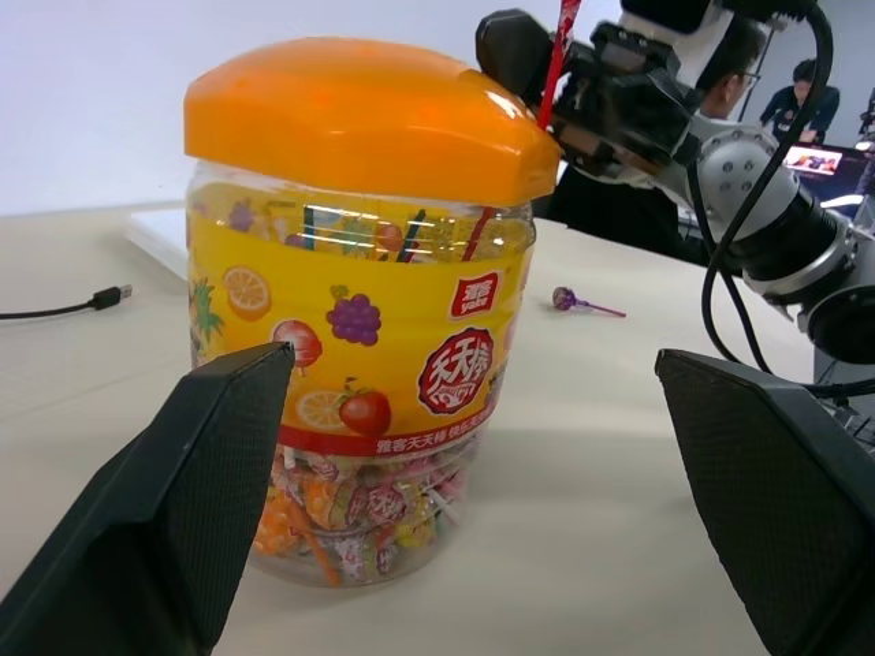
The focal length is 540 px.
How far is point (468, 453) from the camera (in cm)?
23.6
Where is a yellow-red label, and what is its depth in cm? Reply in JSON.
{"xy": [402, 342], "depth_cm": 17.9}
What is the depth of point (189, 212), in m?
0.18
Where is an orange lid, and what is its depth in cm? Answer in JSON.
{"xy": [342, 115], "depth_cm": 14.7}
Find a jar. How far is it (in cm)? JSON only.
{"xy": [360, 231], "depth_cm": 16.1}
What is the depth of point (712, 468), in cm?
8.3
